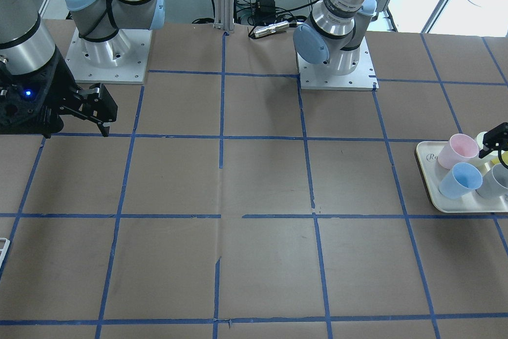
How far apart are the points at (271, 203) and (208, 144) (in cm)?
24.5
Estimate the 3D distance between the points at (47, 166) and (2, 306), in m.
0.35
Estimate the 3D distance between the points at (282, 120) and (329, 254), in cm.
40.8
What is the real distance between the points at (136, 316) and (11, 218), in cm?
39.7
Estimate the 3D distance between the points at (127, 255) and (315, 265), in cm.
44.1
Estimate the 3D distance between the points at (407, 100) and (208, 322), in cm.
87.5
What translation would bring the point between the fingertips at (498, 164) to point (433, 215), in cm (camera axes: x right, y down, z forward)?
-9.4, 13.3, 9.9
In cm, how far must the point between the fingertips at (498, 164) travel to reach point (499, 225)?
19.5
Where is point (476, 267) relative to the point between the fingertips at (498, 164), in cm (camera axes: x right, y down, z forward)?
-2.3, 24.9, 4.3
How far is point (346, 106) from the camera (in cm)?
104.7
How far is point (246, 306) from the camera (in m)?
0.75
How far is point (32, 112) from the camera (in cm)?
38.3
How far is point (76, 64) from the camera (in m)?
1.07
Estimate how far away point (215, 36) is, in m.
1.16
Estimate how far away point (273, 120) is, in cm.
101.0
